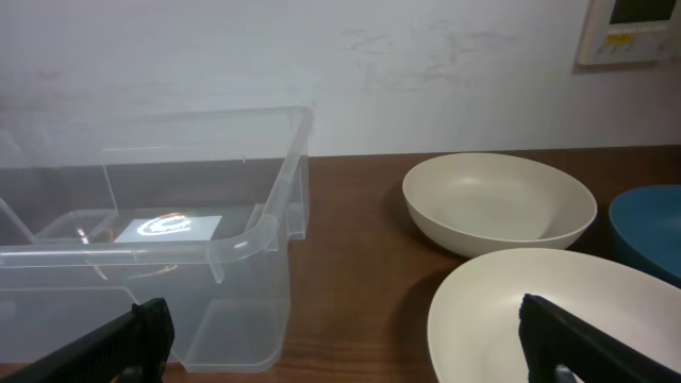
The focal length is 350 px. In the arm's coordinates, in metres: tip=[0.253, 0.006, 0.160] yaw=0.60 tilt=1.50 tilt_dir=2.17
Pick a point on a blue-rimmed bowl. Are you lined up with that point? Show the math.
Blue-rimmed bowl: pixel (646, 207)
Spot straight below the gripper: below the picture
Error right in the picture: about 0.321 m
Error up in the picture: about 0.247 m
Picture right, in the arm's axes = (cos(yaw), sin(yaw)) = (cos(0.60), sin(0.60)) = (0.825, 0.565)
Picture up, in the arm's axes = (-sin(yaw), cos(yaw)) = (-0.565, 0.825)
Move = error right * picture right + error up * picture up = 0.321 * (0.825, 0.565) + 0.247 * (-0.565, 0.825) = (0.125, 0.385) m
Goal = tip + move = (0.253, 0.006) + (0.125, 0.385) = (0.378, 0.391) m
Distance to move = sqrt(0.125^2 + 0.385^2) = 0.405 m
Lined up (within 0.02 m)? 0.405 >= 0.02, so no
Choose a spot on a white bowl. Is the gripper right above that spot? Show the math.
White bowl: pixel (493, 202)
Spot straight below the gripper: below the picture
Error right in the picture: about 0.191 m
Error up in the picture: about 0.322 m
Picture right, in the arm's axes = (cos(yaw), sin(yaw)) = (cos(0.60), sin(0.60)) = (0.825, 0.565)
Picture up, in the arm's axes = (-sin(yaw), cos(yaw)) = (-0.565, 0.825)
Move = error right * picture right + error up * picture up = 0.191 * (0.825, 0.565) + 0.322 * (-0.565, 0.825) = (-0.024, 0.374) m
Goal = tip + move = (0.253, 0.006) + (-0.024, 0.374) = (0.229, 0.380) m
Distance to move = sqrt((-0.024)^2 + 0.374^2) = 0.375 m
Lined up (within 0.02 m)? 0.375 >= 0.02, so no
